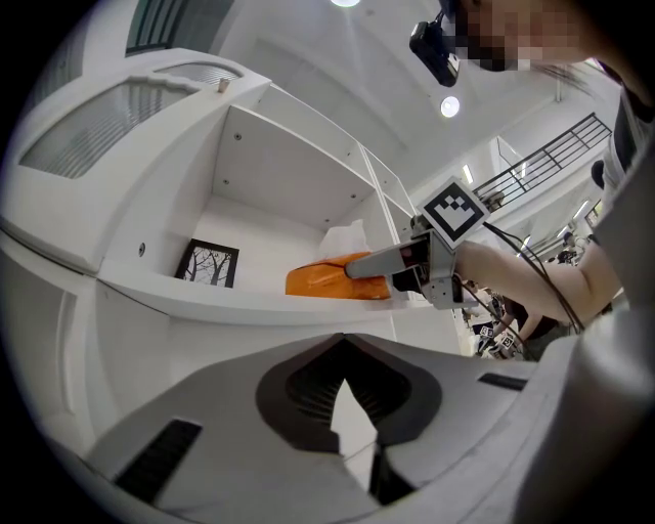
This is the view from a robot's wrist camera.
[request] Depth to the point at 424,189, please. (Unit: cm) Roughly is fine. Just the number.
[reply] 356
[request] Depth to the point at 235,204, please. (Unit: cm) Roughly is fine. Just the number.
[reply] 37
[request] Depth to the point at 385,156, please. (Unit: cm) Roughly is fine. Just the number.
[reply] 302
